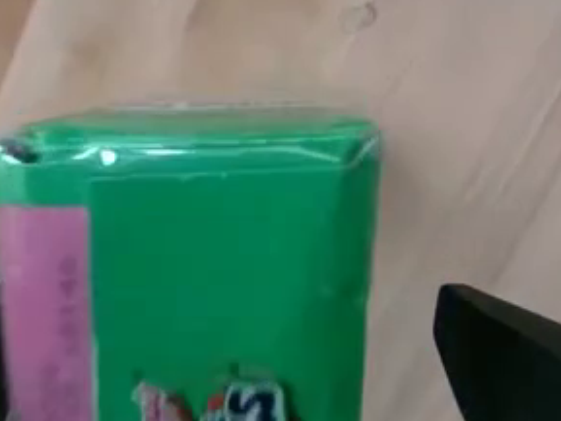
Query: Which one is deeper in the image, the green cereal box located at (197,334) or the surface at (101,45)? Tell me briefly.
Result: It would be the surface at (101,45).
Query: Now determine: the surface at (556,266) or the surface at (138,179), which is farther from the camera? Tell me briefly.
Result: The surface at (556,266) lies farther out.
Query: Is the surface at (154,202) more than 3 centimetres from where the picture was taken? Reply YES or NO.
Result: YES.
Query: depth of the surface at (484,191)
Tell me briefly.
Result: 18.9 centimetres.
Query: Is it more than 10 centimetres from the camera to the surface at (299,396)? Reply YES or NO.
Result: NO.
